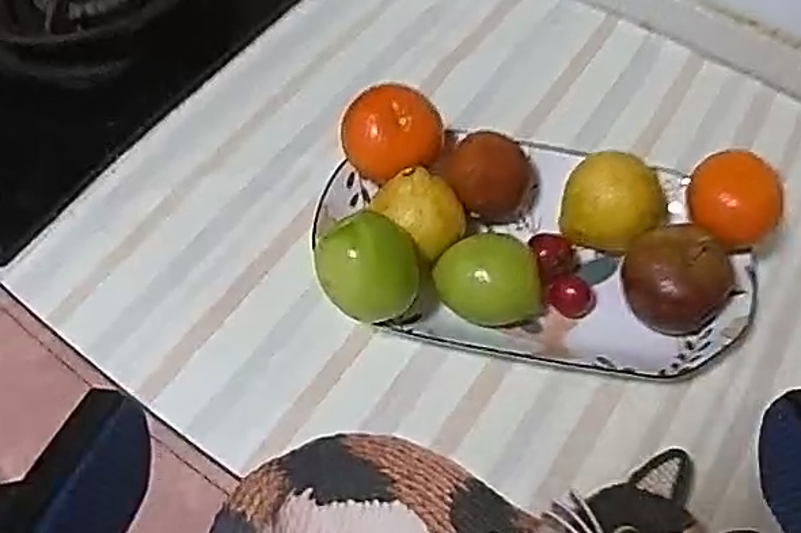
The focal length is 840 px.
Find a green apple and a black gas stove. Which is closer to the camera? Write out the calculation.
Green apple: at (364, 259), depth ≈ 43.5 cm
Black gas stove: at (3, 27), depth ≈ 60.1 cm
Compare the depths: 43.5 < 60.1
Answer: green apple
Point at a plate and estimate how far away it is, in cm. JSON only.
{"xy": [606, 339], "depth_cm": 48.5}
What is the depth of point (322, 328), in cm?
49.3
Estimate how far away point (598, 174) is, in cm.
49.6
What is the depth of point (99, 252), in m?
0.517
